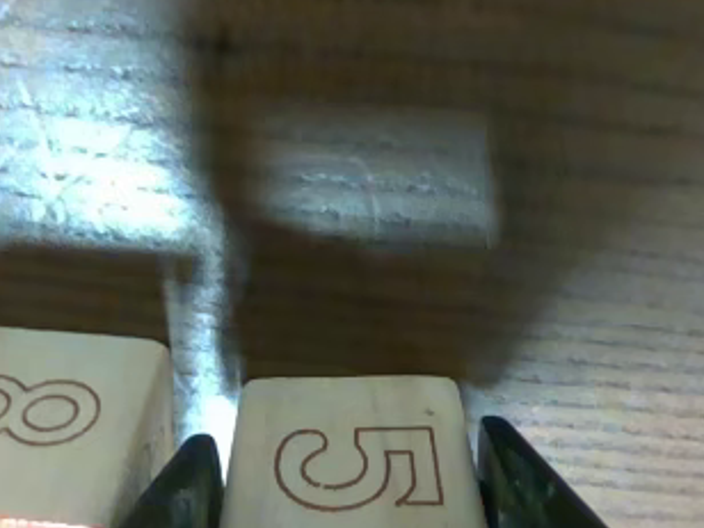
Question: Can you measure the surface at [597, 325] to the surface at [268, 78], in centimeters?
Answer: Best guess: 5.4 centimeters.

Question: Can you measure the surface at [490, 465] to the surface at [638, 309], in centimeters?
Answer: Best guess: 3.0 centimeters.

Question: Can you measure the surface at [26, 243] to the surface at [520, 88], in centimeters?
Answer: Best guess: 6.3 centimeters.

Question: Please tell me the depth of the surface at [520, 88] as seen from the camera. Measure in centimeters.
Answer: Approximately 8.2 centimeters.

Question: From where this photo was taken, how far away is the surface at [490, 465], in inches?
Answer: Its depth is about 3.4 inches.

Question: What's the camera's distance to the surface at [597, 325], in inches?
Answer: It's roughly 3.9 inches from the lens.

